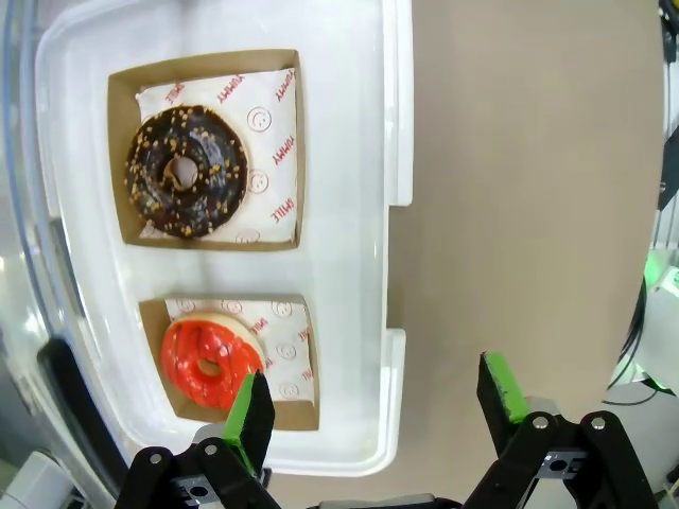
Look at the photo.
How far do you reckon the spot at (350, 495) is from the red donut at (207, 364)? Roughly is fine. Reply in plain English. Answer: The straight-line distance between the spot at (350, 495) and the red donut at (207, 364) is 26 cm.
How far do you reckon the spot at (213, 493) is from the spot at (421, 455)? Roughly is fine. Reply in plain English. Answer: The straight-line distance between the spot at (213, 493) and the spot at (421, 455) is 35 cm.
How far do you reckon the spot at (343, 233) is from the spot at (537, 81)? Roughly is fine. Reply in plain English. Answer: The straight-line distance between the spot at (343, 233) and the spot at (537, 81) is 19 cm.
How far do you reckon the spot at (153, 370) is from the spot at (373, 36)? Roughly is fine. Reply in plain English. Answer: The straight-line distance between the spot at (153, 370) and the spot at (373, 36) is 35 cm.
